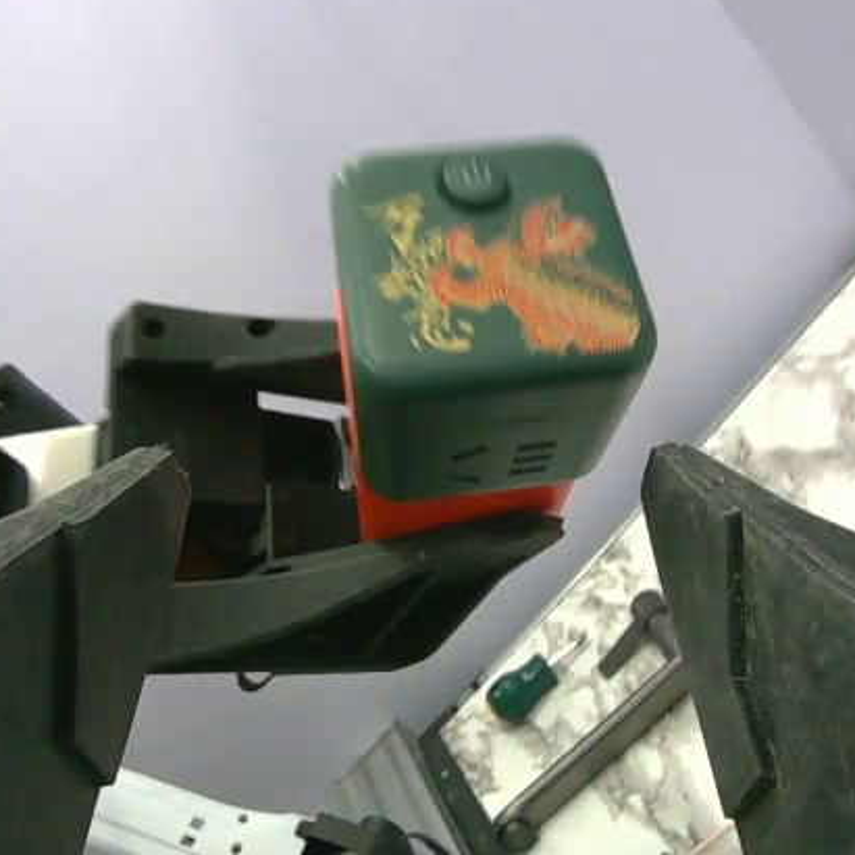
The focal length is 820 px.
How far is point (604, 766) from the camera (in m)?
0.568
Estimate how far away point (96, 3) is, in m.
0.662
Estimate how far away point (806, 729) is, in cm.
8.6
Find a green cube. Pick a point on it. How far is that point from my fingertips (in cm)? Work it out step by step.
Where the fingertips would meet: at (413, 468), depth ≈ 14.9 cm
Green cube: at (487, 325), depth ≈ 14.5 cm
Ahead = object depth - fingertip depth = 14.5 - 14.9 = -0.4 cm
Right of the fingertips ≈ 1.3 cm
Down from the fingertips ≈ -2.6 cm
Total distance = sqrt(ahead^2 + right^2 + down^2) = sqrt((-0.4)^2 + 1.3^2 + (-2.6)^2) = 2.9 cm
